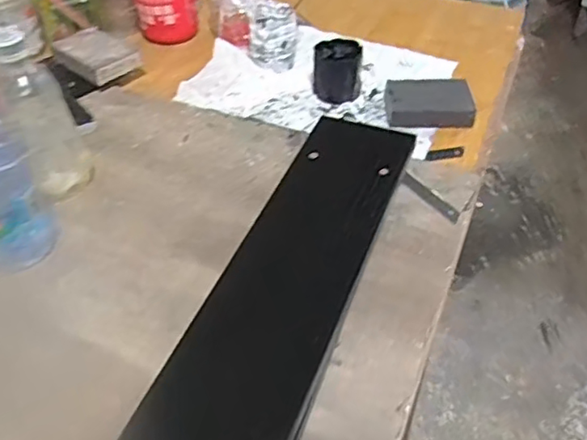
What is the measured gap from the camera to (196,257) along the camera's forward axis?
0.562 meters

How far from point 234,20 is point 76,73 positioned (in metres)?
0.229

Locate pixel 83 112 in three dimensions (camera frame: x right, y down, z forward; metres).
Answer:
(-0.245, -0.126, 0.700)

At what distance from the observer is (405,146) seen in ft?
1.864

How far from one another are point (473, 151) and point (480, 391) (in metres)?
0.873

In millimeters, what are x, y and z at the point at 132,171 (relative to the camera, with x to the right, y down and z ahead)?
(-173, -52, 645)

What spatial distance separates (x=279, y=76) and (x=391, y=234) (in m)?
0.322

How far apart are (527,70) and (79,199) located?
2.049 m

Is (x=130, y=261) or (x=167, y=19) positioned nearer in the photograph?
(x=130, y=261)

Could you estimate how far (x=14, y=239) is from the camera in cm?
51.6

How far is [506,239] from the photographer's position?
5.675 ft

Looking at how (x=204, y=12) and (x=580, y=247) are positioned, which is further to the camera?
(x=580, y=247)

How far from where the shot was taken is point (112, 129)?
2.260 ft

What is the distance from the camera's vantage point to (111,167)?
648 mm

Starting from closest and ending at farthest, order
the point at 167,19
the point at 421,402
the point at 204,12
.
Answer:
the point at 167,19, the point at 204,12, the point at 421,402

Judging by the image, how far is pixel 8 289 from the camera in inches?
20.95

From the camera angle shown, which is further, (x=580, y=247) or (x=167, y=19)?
(x=580, y=247)

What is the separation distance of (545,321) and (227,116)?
1.126 meters

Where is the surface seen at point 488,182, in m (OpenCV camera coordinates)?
(0.607, -0.117, 1.864)

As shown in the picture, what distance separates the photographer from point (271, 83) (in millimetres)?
788

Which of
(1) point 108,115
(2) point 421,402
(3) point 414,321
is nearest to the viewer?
(3) point 414,321

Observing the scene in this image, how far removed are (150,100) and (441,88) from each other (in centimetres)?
36.1

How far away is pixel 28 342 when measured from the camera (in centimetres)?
48.7
